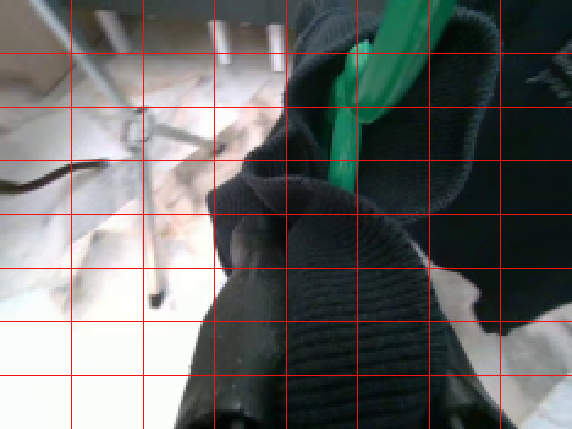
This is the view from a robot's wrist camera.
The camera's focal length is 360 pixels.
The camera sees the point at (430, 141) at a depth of 8 centimeters.
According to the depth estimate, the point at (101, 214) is 86 centimeters from the camera.
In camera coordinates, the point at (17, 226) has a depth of 87 centimeters.
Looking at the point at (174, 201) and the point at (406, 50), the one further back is the point at (174, 201).
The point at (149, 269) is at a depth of 70 centimeters.
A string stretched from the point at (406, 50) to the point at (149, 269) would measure 71 centimeters.
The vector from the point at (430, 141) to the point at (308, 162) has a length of 3 centimeters.
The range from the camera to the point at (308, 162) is 9 centimeters.
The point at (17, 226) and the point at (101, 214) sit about 22 centimeters from each other.
